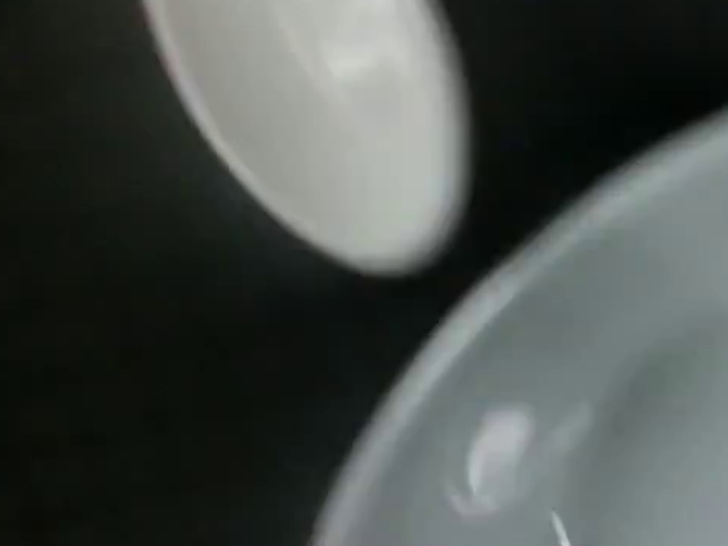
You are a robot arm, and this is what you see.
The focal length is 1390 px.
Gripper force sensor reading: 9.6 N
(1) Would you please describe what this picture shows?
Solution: It shows a smooth, white, rounded object at the top and part of a shiny, pale grey, round dish at the lower right, both against a very dark background.
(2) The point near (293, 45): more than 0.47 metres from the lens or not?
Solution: No
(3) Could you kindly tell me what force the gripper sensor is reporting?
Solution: The gripper force sensor is reporting 9.6 N.
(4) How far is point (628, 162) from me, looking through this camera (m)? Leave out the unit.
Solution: 0.188
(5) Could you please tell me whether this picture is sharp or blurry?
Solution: The picture is rather blurry, with soft edges throughout.
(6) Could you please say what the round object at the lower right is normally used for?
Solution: It looks like a dish, which is normally used for holding or serving food.
